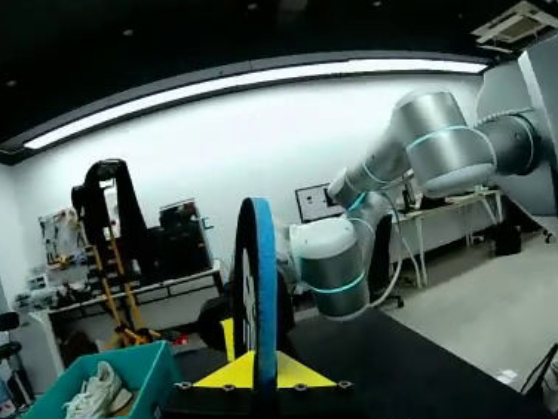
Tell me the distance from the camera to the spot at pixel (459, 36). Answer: Roughly 335 cm.
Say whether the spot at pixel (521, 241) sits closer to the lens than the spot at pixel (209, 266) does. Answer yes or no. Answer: No.
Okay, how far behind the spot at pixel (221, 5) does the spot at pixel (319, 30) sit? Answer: Roughly 42 cm.
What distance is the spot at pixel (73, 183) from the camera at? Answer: Roughly 299 cm.
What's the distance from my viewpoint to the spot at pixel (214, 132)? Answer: Roughly 325 cm.
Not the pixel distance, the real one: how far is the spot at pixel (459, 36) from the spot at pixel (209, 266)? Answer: Roughly 436 cm.
